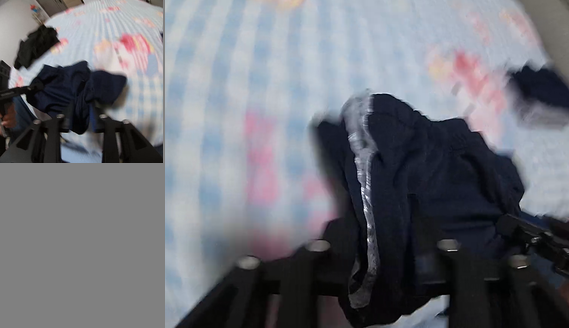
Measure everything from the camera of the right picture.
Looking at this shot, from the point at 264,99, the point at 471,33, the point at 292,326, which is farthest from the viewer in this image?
the point at 471,33

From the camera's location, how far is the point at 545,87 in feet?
1.165

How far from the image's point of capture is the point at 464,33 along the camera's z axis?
397mm

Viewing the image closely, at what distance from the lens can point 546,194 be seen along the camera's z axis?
0.335 m

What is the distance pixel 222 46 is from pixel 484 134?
1.043 ft

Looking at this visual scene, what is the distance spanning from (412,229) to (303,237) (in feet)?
0.245

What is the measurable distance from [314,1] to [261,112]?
0.494ft

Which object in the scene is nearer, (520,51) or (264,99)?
(264,99)

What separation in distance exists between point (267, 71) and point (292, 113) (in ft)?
0.130

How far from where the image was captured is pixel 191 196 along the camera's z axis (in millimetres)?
103

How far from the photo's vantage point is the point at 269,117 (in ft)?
0.478

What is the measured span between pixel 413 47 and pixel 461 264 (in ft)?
0.880

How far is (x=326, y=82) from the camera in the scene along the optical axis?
180 millimetres

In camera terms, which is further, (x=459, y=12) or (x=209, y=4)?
(x=459, y=12)

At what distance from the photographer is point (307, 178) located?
0.151 metres

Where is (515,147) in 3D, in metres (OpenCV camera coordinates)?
(0.243, -0.023, 0.327)

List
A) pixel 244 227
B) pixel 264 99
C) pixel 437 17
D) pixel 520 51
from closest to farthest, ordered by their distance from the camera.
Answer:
pixel 244 227 < pixel 264 99 < pixel 437 17 < pixel 520 51

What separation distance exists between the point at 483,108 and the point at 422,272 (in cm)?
31.5

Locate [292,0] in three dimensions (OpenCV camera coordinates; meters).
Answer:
(-0.080, -0.163, 0.185)

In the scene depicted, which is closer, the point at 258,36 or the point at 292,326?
the point at 292,326

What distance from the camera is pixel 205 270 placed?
97 millimetres

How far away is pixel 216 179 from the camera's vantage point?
4.55 inches

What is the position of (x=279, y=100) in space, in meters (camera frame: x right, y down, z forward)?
(-0.063, -0.043, 0.153)
